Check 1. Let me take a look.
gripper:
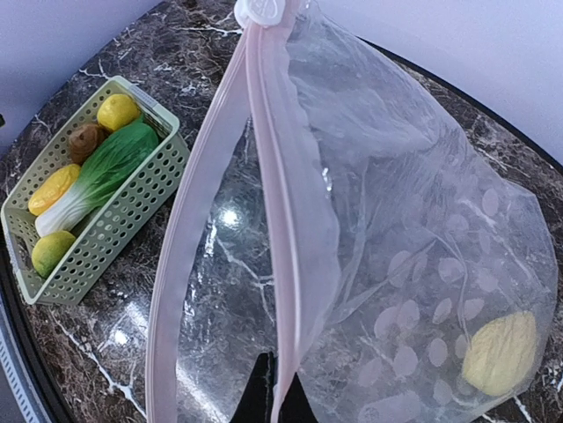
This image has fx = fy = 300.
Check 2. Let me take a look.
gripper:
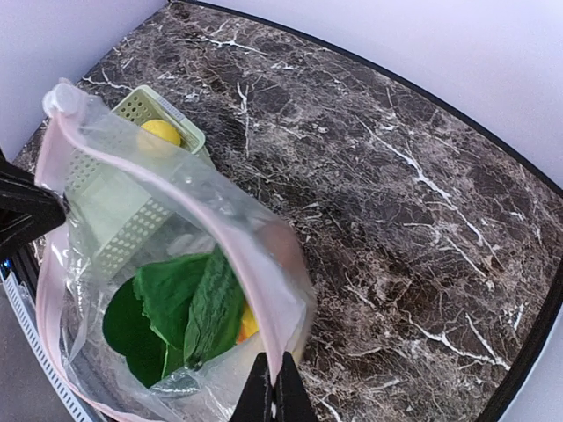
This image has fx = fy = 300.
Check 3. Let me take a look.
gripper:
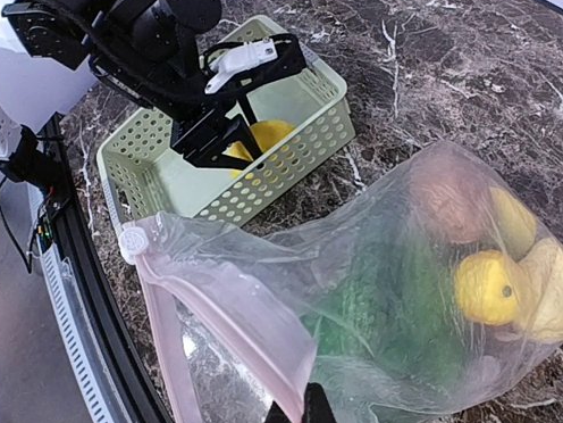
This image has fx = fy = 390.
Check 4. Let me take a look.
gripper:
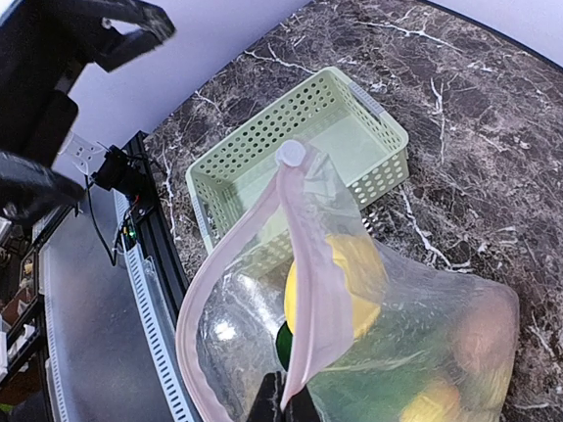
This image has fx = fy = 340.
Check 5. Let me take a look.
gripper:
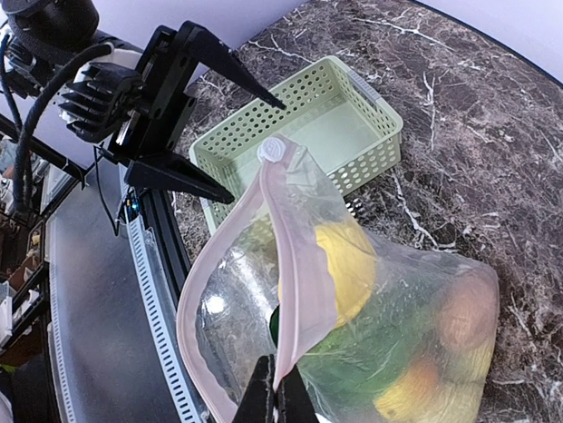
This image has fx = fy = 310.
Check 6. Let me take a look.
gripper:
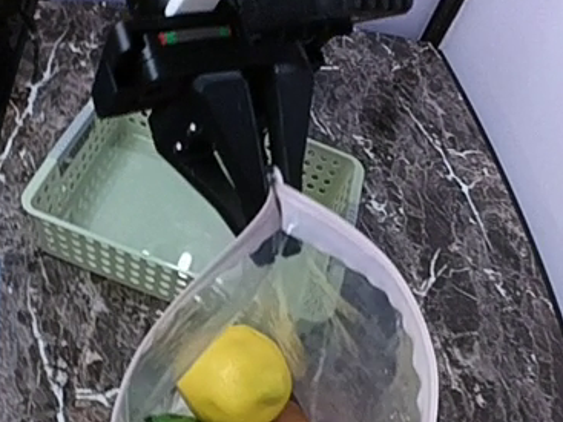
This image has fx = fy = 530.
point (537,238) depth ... 72.0 cm
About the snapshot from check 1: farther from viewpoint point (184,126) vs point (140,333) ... point (184,126)
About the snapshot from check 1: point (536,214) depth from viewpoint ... 27.2 cm
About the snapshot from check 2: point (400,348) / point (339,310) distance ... 9.8 cm
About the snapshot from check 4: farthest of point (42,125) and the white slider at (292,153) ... the white slider at (292,153)
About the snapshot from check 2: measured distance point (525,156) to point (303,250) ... 42.9 cm
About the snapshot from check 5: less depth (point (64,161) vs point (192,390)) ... point (192,390)
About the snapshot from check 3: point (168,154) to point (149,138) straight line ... 3.8 cm
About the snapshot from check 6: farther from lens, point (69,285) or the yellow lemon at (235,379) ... point (69,285)
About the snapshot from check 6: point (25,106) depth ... 59.5 cm
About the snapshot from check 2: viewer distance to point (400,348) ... 33.8 cm
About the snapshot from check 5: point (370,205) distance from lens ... 42.6 cm
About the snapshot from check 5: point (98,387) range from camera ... 49.1 cm
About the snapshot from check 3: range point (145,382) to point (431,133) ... 44.6 cm
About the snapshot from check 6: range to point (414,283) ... 59.7 cm
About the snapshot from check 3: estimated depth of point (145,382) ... 43.2 cm
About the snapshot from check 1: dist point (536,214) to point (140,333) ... 50.5 cm
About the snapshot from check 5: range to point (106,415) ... 45.7 cm
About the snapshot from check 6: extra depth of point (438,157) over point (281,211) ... 53.8 cm
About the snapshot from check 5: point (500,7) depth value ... 38.3 cm
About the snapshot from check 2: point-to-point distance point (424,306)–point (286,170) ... 27.6 cm
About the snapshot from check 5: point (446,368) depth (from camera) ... 24.9 cm
